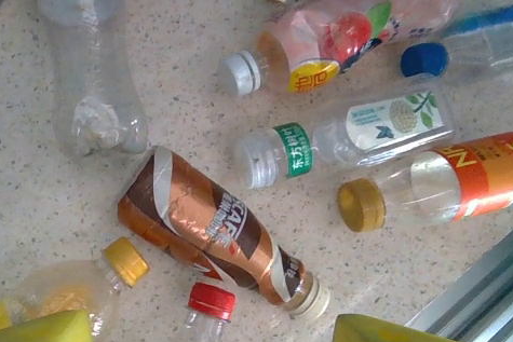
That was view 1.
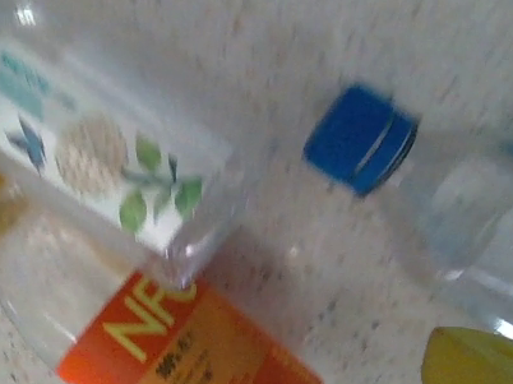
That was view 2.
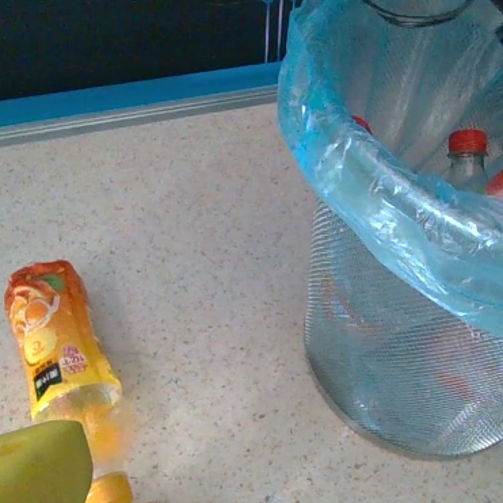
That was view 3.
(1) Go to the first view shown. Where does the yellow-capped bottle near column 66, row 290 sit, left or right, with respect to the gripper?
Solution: left
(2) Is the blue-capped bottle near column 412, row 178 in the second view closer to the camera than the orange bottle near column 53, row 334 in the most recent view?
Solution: yep
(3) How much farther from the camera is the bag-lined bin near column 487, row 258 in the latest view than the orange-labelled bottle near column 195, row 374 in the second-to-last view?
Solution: 5.0 cm
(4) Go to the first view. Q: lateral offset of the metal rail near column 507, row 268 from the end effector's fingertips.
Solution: 25.8 cm right
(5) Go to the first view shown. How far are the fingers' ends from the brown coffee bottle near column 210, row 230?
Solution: roughly 17.1 cm
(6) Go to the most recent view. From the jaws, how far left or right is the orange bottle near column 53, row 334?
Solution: 19.5 cm left
